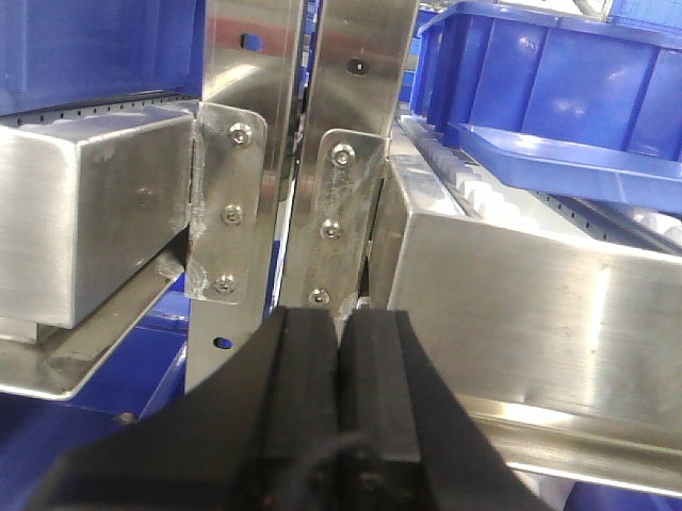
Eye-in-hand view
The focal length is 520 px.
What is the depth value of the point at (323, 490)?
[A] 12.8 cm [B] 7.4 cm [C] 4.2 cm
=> [B] 7.4 cm
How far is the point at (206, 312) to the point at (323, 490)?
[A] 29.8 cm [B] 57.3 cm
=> [A] 29.8 cm
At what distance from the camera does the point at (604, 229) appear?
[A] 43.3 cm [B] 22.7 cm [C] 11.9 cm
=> [A] 43.3 cm
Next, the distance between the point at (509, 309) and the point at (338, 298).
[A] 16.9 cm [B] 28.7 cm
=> [A] 16.9 cm
